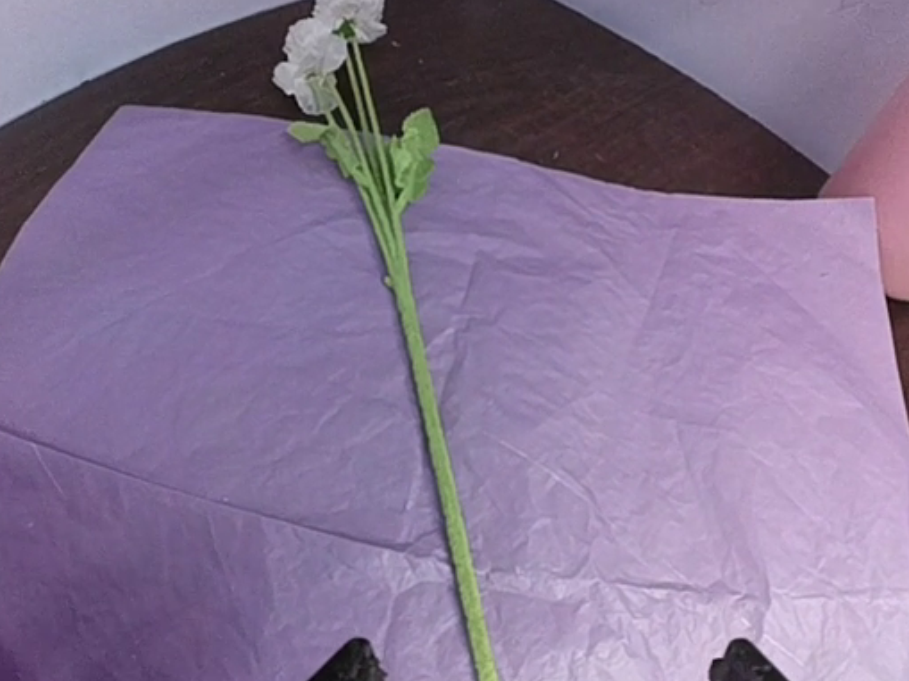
Input: is the robot hand on the right or left of the paper near (x=195, y=494) in this shot?
(A) left
(B) right
Output: (B)
Input: Would the gripper's fingertips be short of the paper near (x=195, y=494) after a 20cm push forward?
(A) Yes
(B) No
Output: (B)
